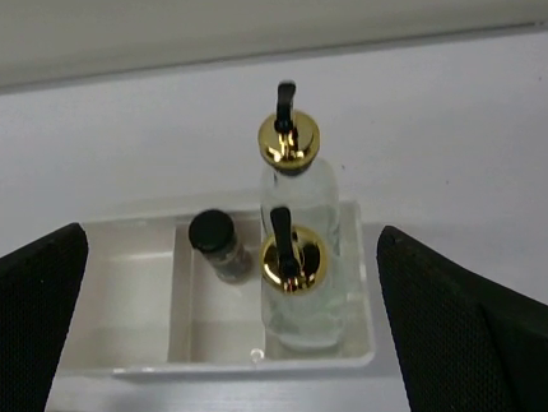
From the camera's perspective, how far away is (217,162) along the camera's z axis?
1.935 ft

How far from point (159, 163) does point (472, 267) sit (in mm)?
364

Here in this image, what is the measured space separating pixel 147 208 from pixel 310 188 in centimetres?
31.5

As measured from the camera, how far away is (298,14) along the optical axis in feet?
1.936

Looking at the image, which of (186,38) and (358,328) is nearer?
(358,328)

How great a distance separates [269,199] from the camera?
1.131 feet

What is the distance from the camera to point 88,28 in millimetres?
602

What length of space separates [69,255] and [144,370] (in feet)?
1.006

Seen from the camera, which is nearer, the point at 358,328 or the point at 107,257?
the point at 358,328

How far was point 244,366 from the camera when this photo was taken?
1.328 ft

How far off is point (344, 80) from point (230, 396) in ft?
1.232

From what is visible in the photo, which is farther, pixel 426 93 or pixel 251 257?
pixel 426 93

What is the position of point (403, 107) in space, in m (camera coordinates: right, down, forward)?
(0.148, -0.113, 0.577)

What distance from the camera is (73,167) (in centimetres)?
62.3

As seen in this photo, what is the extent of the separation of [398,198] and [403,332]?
42.1 cm

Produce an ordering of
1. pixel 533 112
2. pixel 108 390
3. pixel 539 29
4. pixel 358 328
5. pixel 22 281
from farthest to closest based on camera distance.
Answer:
pixel 539 29
pixel 533 112
pixel 108 390
pixel 358 328
pixel 22 281

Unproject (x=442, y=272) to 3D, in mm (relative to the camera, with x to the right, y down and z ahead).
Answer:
(35, 14, 107)

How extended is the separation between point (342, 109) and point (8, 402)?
528 millimetres

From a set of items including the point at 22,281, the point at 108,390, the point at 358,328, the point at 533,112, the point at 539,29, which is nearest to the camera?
the point at 22,281

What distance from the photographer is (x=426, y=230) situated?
51.8 cm

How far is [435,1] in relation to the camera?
1.887 ft

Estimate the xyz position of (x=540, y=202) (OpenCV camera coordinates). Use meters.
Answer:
(0.266, -0.004, 0.509)

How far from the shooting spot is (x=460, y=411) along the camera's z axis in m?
0.095
